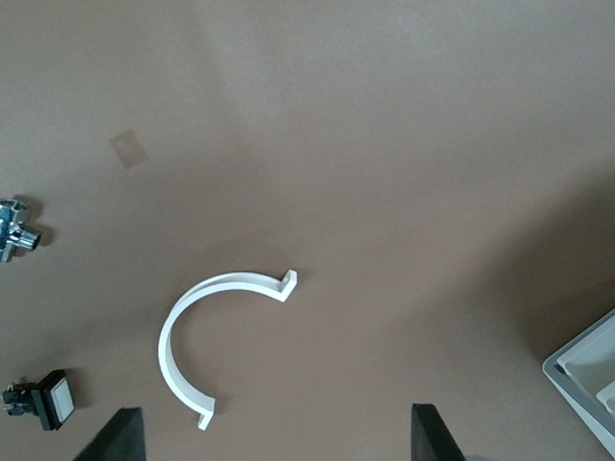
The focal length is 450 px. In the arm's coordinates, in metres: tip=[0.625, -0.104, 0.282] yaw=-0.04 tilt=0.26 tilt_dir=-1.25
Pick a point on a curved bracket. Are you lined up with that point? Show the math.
Curved bracket: pixel (267, 285)
Going straight down, the gripper lands at: (269, 213)
Gap right in the image ≈ -0.006 m
Gap up in the image ≈ -0.068 m
Image right, in the arm's axes = (cos(yaw), sin(yaw)) = (cos(-0.04), sin(-0.04)) = (0.999, -0.040)
Image up, in the arm's axes = (-sin(yaw), cos(yaw)) = (0.040, 0.999)
Move = gap right × image right + gap up × image up = -0.006 × (0.999, -0.040) + (-0.068) × (0.040, 0.999) = (-0.009, -0.068) m
Target = tip + move = (0.625, -0.104) + (-0.009, -0.068) = (0.616, -0.172) m
Length of the move = √((-0.009)² + (-0.068)²) = 0.069 m
Lined up (within 0.02 m)? 0.069 ≥ 0.02, so no
